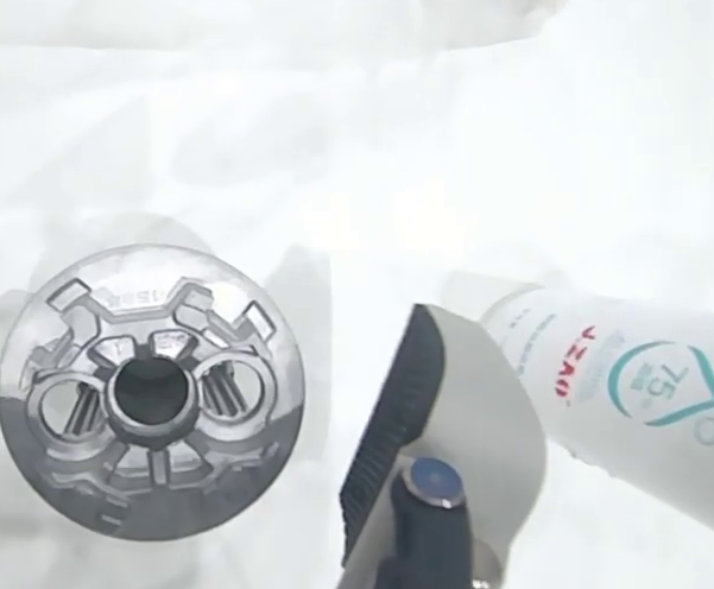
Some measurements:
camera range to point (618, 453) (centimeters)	13.1
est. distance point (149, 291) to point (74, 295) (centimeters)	1.3
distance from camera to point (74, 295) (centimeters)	9.2
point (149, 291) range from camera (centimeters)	9.5
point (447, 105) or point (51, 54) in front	point (51, 54)
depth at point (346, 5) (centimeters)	15.3
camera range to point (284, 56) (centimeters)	14.9
